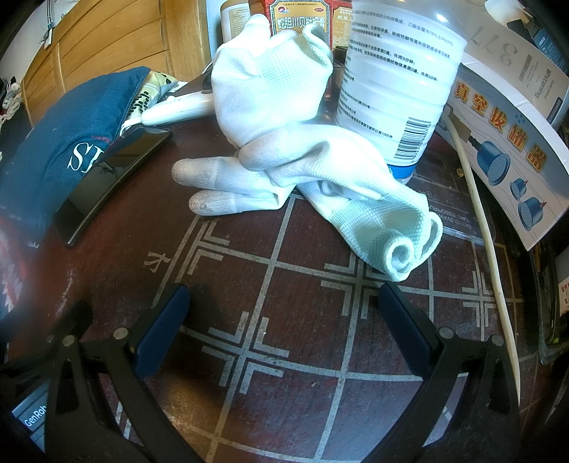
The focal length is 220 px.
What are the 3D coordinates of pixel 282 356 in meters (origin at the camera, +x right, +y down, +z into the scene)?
(0.001, 0.059, 0.091)

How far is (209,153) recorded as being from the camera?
0.180 m

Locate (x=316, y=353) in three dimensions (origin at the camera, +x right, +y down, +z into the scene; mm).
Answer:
(17, 58, 91)

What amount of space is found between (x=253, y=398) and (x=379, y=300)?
78mm

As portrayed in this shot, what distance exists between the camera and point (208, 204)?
12.7 centimetres

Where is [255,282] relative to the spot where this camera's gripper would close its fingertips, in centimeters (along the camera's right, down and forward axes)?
(-1.4, -0.9, -1.6)

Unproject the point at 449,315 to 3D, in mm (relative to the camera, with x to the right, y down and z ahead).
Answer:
(103, 52, 97)

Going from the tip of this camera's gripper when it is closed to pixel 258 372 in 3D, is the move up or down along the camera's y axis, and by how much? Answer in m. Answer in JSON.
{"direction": "down", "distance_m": 0.029}

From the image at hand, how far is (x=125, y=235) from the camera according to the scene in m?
0.130

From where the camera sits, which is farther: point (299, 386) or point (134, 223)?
point (134, 223)

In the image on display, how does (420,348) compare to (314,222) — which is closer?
(420,348)

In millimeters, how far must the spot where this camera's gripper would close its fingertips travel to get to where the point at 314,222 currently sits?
46

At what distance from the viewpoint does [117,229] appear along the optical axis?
13.3cm

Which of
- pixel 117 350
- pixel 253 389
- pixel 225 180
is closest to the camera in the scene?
pixel 117 350

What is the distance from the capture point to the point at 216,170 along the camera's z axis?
0.386 ft

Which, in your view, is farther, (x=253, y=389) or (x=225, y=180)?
(x=225, y=180)

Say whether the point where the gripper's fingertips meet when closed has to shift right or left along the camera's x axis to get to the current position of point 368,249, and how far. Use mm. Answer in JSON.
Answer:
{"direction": "right", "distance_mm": 47}

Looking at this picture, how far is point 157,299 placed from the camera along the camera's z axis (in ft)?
0.346

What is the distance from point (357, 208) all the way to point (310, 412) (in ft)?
0.366

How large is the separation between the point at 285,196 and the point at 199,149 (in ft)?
0.358

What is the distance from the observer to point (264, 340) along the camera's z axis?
9.6 centimetres

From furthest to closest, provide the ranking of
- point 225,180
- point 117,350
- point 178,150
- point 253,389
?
point 178,150 > point 225,180 > point 253,389 > point 117,350

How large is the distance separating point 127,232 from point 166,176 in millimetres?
59

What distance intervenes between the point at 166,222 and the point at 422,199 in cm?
15.5

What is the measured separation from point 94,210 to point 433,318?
25.9 centimetres

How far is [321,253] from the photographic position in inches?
4.81

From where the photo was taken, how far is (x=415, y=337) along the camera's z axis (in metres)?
0.063
